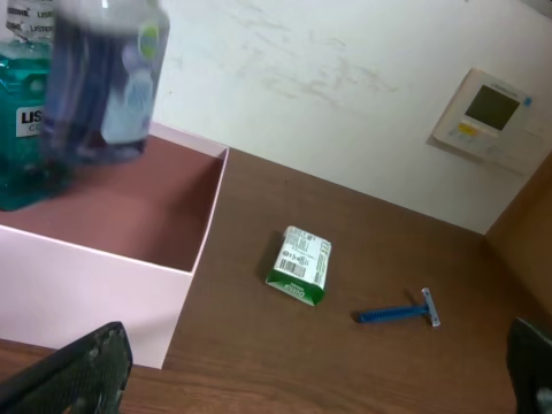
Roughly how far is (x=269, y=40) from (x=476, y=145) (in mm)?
391

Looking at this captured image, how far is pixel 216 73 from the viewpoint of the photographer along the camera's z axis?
55.8 cm

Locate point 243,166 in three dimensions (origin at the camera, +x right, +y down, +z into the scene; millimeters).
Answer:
(-49, -63, 581)

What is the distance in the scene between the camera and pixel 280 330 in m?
0.330

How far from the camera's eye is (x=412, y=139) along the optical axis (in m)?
0.619

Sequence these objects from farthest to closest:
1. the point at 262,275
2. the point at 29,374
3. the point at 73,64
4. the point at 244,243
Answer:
1. the point at 244,243
2. the point at 262,275
3. the point at 73,64
4. the point at 29,374

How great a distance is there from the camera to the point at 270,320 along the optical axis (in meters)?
0.337

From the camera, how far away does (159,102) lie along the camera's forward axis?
1.905 feet

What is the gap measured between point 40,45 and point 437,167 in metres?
0.588

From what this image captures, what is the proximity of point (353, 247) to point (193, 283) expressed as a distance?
23.5 cm

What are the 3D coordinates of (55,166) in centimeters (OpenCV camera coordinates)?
(-19.4, -3.6, 34.7)

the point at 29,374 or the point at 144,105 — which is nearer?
the point at 29,374

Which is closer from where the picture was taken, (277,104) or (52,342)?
(52,342)

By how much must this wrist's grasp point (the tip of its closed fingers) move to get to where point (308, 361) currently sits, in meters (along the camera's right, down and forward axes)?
(0.020, 0.096, 0.219)

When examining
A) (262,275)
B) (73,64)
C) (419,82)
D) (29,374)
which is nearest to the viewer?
(29,374)

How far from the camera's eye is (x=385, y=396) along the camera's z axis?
30.9 centimetres

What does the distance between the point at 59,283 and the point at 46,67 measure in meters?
0.161

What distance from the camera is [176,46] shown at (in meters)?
0.538

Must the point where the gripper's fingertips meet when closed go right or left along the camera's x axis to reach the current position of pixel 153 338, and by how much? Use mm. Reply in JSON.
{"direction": "left", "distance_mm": 88}

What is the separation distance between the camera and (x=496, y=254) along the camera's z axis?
671mm

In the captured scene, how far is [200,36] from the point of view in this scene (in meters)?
0.531

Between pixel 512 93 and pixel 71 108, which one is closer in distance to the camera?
pixel 71 108

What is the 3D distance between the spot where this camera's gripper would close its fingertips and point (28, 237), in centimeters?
17.8

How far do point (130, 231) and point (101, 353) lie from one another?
29.3 centimetres

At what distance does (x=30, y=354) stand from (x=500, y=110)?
679mm

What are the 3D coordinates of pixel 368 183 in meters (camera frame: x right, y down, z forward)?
(0.168, -0.042, 0.661)

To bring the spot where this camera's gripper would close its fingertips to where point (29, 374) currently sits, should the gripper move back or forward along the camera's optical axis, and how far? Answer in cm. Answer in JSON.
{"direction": "back", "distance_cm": 2.1}
